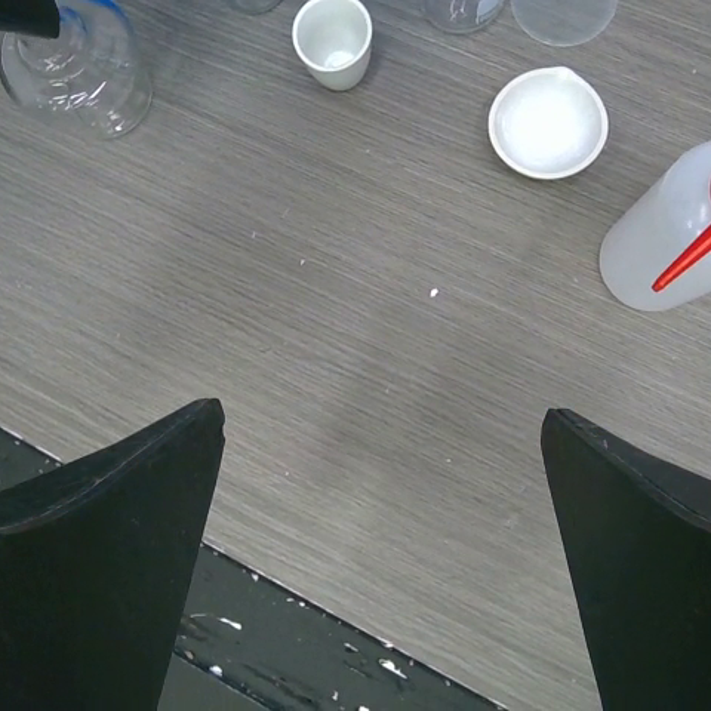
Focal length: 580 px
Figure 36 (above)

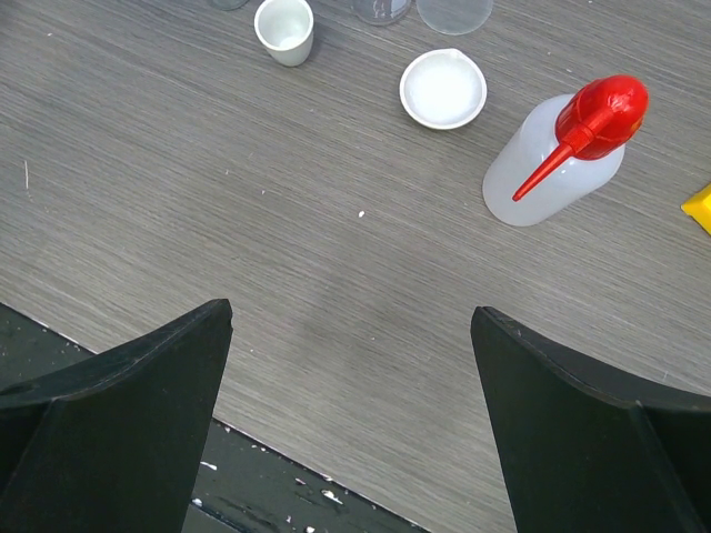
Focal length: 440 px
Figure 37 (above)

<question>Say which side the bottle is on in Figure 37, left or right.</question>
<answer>Right</answer>
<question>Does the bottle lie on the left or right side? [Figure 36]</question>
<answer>Right</answer>
